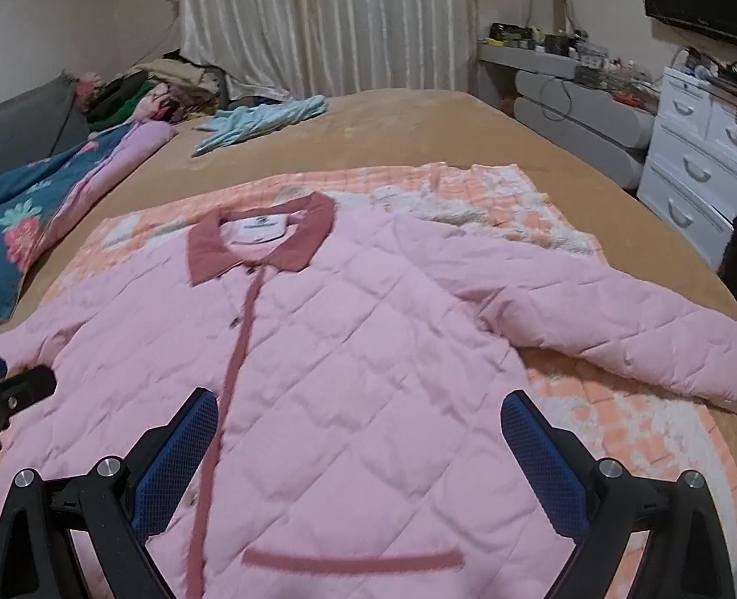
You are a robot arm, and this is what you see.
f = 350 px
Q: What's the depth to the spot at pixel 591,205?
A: 54.7 centimeters
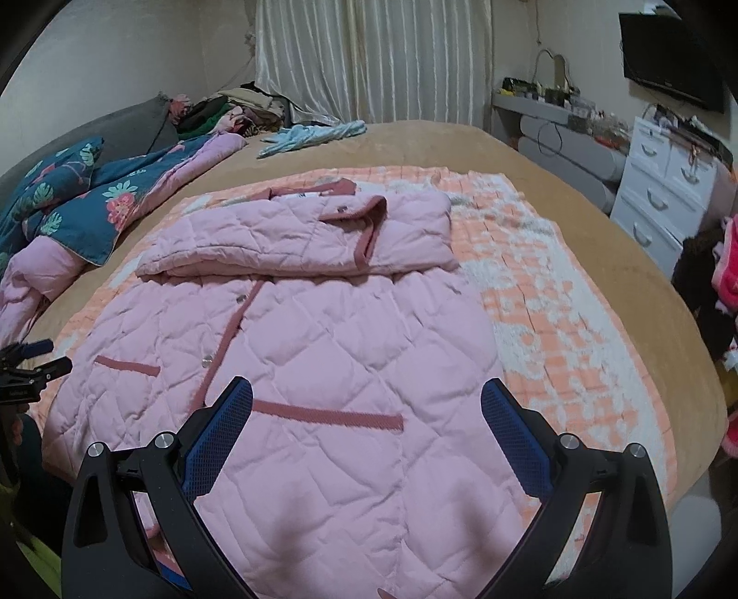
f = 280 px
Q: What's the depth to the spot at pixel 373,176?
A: 65.2 centimeters
